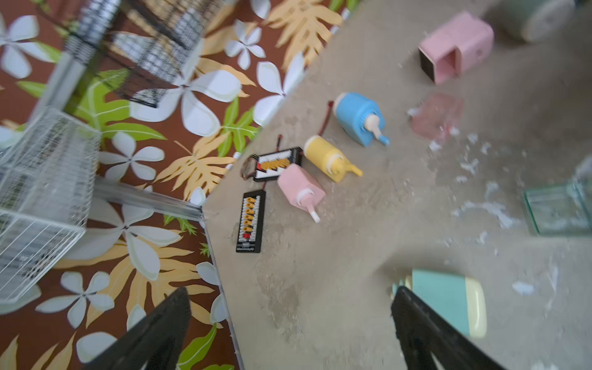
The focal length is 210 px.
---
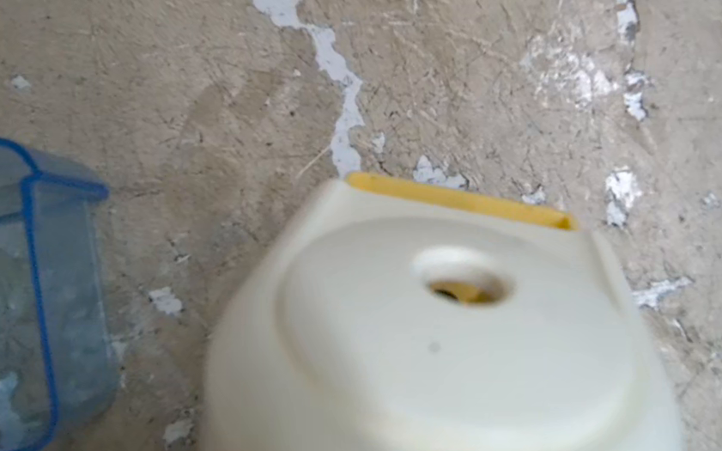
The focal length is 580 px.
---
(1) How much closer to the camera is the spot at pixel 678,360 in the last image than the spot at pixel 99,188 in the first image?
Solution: 38.3 cm
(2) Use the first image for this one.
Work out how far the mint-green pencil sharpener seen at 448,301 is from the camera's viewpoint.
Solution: 21.7 cm
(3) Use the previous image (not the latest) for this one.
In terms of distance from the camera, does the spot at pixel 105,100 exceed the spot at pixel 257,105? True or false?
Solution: False
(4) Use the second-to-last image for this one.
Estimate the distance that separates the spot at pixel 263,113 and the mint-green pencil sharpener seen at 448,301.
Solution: 59.5 cm
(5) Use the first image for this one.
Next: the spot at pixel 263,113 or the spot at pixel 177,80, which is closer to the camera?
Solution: The spot at pixel 177,80
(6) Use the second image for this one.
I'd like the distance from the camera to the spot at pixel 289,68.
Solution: 15.2 cm
